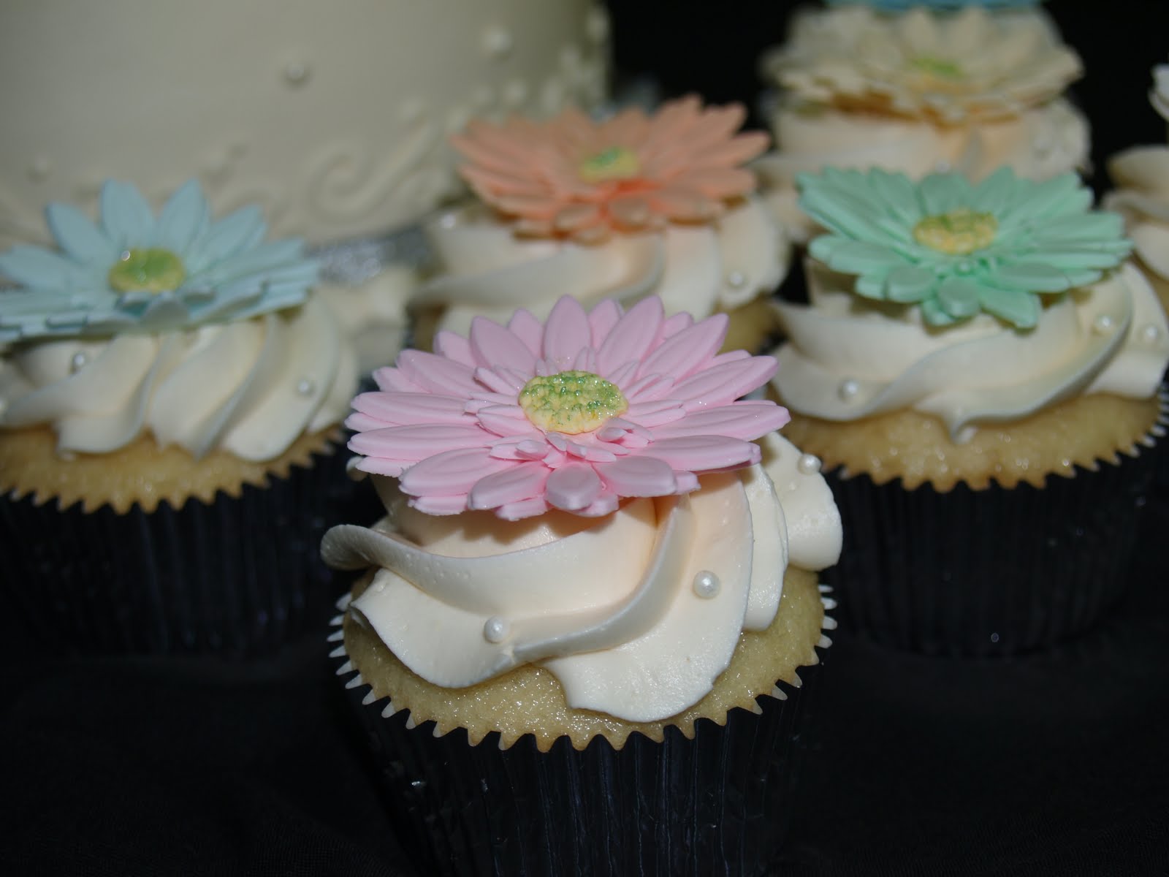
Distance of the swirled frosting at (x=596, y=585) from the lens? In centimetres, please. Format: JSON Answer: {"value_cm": 27.5}
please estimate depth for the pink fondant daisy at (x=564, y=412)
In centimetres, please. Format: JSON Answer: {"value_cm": 27.4}
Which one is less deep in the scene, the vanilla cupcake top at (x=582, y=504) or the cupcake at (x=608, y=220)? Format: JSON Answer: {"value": "vanilla cupcake top"}
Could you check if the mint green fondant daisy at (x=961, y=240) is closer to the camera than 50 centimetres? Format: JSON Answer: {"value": true}
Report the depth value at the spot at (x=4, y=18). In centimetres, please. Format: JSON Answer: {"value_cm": 35.6}
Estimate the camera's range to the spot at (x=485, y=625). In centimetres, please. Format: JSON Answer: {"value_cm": 27.2}
